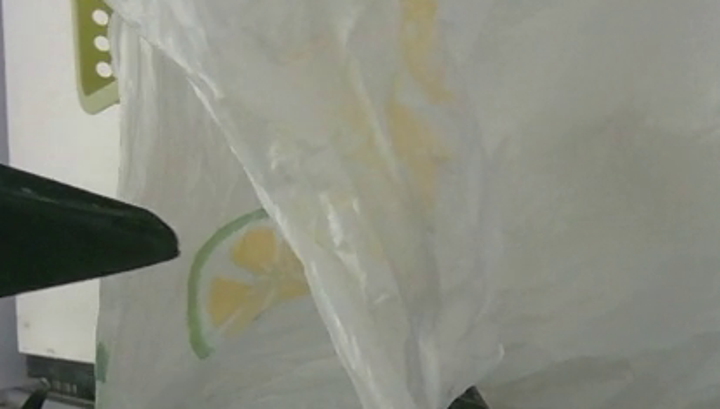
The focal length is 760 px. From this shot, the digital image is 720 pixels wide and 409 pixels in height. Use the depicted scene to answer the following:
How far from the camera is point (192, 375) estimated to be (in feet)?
0.770

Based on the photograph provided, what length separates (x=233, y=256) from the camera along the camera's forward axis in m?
0.246

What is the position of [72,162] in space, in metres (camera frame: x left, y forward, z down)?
(0.245, 0.685, -0.034)

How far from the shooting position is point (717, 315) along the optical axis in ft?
0.693

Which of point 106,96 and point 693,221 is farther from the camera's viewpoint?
point 106,96

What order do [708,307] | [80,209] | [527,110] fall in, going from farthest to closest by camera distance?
1. [527,110]
2. [708,307]
3. [80,209]

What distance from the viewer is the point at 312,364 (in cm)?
22.8

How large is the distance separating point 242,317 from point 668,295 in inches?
5.15

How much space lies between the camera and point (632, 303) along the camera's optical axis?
218mm

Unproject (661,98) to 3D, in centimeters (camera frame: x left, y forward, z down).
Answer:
(-9.3, 22.8, -3.3)

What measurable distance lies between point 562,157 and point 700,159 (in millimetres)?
42

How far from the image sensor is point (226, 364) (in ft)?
0.769

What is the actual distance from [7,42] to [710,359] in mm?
790

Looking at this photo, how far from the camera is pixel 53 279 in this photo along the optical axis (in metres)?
0.195

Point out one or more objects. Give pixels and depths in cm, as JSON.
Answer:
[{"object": "bag", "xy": [689, 129], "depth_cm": 22.2}]

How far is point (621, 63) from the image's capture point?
0.776 ft

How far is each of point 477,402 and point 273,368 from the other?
0.126 m

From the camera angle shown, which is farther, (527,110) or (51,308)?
(51,308)
